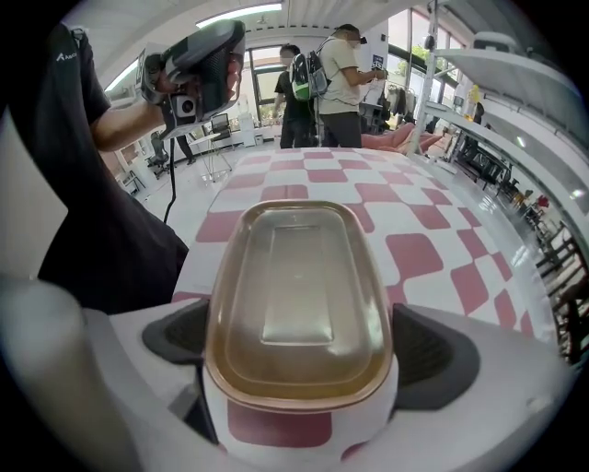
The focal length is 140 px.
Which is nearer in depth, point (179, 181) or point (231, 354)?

Point (231, 354)

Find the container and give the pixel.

(297, 276)

